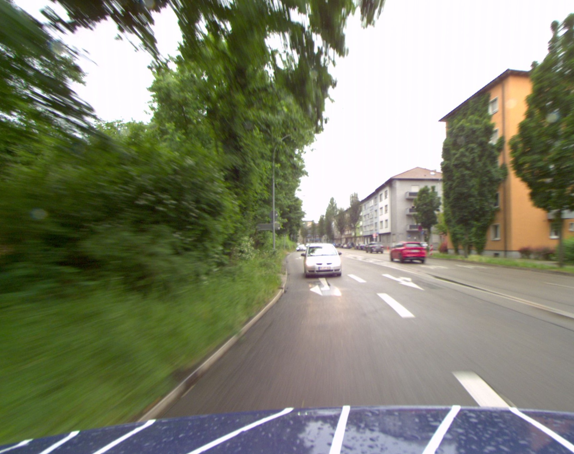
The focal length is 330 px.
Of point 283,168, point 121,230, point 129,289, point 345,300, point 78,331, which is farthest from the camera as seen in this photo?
point 283,168

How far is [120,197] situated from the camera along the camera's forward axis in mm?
8132

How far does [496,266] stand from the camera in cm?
1821

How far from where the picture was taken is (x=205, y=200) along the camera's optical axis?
7.72 m

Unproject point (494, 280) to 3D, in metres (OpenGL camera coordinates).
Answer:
(8.45, -2.16, -11.78)

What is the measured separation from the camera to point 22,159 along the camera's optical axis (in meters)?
9.71

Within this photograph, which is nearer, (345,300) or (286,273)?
(345,300)

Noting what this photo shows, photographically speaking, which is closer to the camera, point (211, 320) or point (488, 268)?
point (211, 320)

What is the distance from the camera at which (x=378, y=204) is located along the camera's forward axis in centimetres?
7151

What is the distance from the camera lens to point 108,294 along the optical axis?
6200mm

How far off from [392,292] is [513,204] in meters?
20.7

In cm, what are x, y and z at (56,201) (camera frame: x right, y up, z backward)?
(-482, 51, -817)

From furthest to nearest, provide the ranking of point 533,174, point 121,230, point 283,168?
point 283,168 → point 533,174 → point 121,230

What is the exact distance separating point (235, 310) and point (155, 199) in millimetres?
2941

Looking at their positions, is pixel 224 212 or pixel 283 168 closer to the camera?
pixel 224 212

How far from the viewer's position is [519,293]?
858 centimetres

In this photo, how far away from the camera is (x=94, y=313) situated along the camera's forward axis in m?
4.96

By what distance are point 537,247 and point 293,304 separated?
2507 cm

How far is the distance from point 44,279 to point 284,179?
67.9 ft

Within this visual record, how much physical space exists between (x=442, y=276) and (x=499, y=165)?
18.3 m

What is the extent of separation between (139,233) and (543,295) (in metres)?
10.6

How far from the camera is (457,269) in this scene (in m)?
16.9

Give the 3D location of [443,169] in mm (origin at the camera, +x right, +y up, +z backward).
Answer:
(12447, 4578, -24068)
